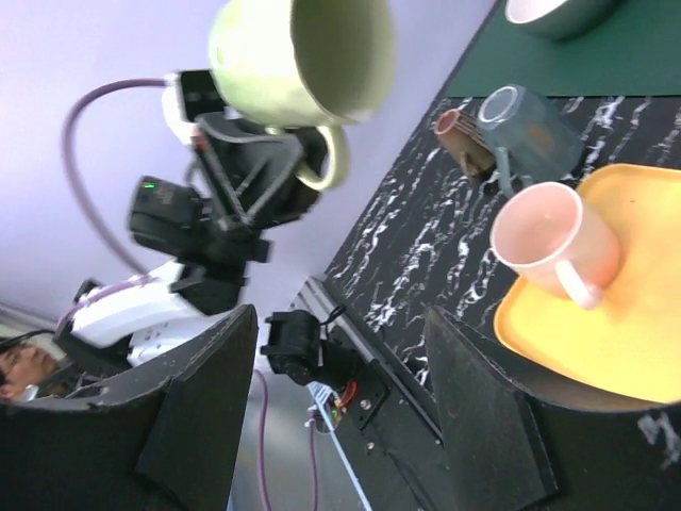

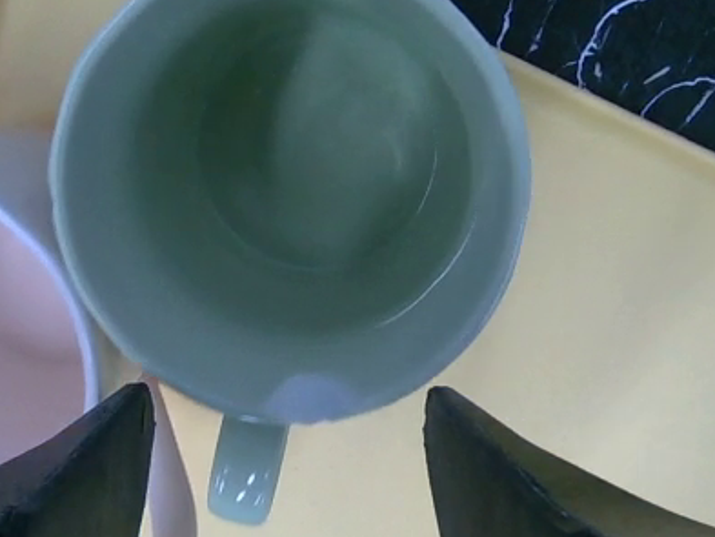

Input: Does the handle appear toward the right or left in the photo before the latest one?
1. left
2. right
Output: 2.
